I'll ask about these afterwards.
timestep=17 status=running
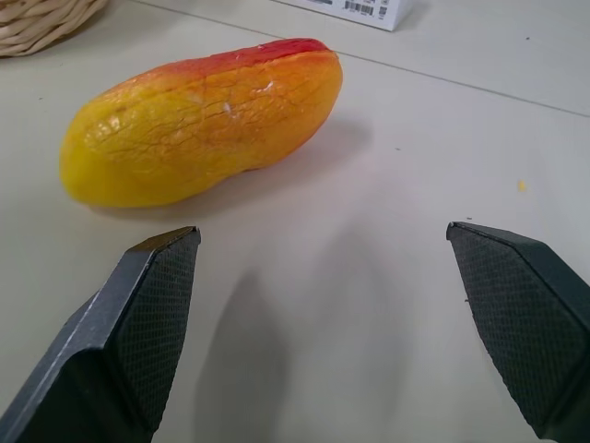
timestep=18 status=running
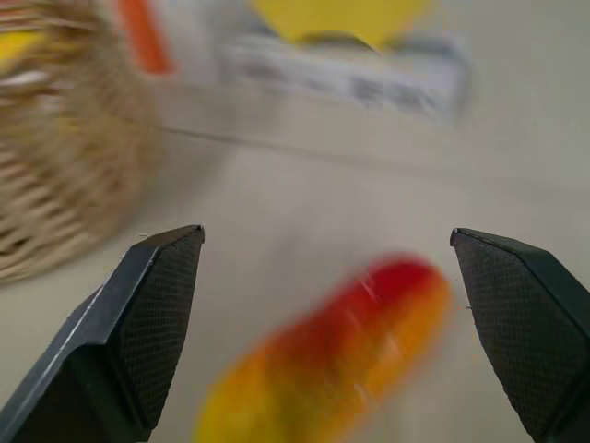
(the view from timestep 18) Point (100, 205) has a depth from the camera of nineteen centimetres.
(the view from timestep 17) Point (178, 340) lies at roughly eight centimetres from the camera.
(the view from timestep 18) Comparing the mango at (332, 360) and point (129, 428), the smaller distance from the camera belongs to point (129, 428).
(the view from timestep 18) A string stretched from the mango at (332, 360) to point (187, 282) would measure six centimetres.
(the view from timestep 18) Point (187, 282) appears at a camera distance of nine centimetres.
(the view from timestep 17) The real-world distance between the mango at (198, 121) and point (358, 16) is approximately twenty centimetres.
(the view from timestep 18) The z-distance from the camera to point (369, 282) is fourteen centimetres.
